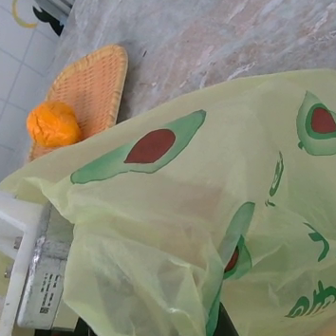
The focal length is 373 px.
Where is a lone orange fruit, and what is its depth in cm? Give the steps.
Location: (52, 123)
Edge pixels: (29, 133), (75, 117)
Apparent size = √((75 − 29)² + (133 − 117)²) = 49 px
Real size ≈ 6.8 cm
Distance from the camera = focal length × real size / apparent size = 373 × 6.8 / 49 = 51.8 cm
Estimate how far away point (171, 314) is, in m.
0.08
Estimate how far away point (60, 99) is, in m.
0.60
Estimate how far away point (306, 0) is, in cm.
35.9
